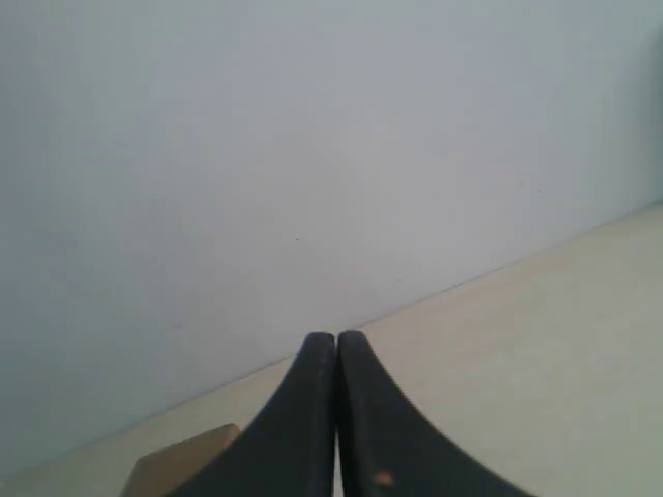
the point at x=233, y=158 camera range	0.60 m
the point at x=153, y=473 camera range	0.51 m
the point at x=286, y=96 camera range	0.56 m
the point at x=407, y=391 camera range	0.56 m
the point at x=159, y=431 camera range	0.78 m
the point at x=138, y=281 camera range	0.69 m
